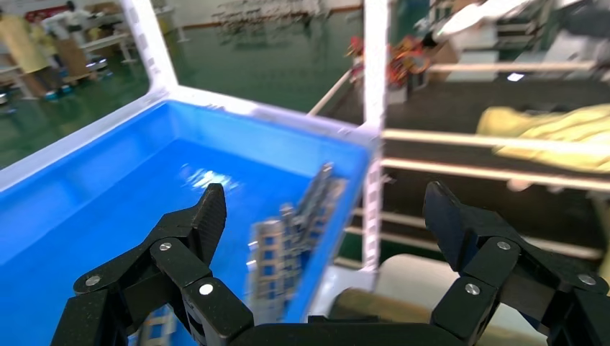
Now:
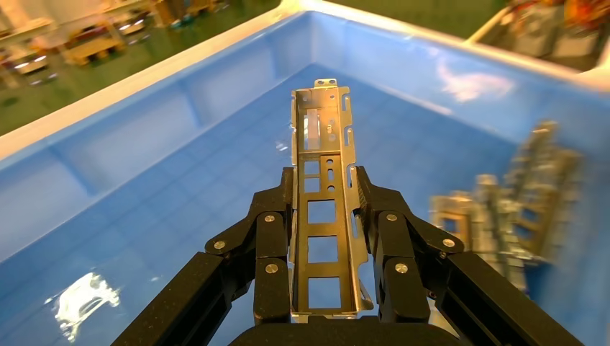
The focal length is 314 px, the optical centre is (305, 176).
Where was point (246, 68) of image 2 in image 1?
[115, 151]
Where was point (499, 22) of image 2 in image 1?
[348, 80]
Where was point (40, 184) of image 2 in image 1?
out of view
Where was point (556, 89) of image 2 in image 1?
[326, 143]
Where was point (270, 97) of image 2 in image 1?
[140, 170]
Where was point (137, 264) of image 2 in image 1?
[25, 320]
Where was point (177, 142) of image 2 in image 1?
[57, 218]
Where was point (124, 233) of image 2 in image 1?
[10, 300]
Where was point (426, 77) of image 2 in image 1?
[256, 142]
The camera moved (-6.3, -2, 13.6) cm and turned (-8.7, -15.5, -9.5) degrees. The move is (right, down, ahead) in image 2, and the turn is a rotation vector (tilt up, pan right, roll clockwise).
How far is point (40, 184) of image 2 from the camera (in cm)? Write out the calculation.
Match in image 1: out of view, so can't triangulate
Depth by eye ≈ 24.1 cm
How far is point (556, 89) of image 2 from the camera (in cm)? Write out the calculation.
Match in image 1: (326, 143)
Lens distortion: small
Without the rotation = (326, 143) rotated by (8.7, 15.5, 9.5) degrees = (427, 102)
Disparity in x = 427 − 556 = -129 px
Pixels from centre = 427 − 305 = 122 px
Depth = (focal length × move right − pixels from centre × move ahead) / disparity = (314 × (-6.3) − 122 × 13.6) / (-129) = (-1978.2 − 1659.2) / (-129) = -3637.4 / (-129) = 28.2 cm
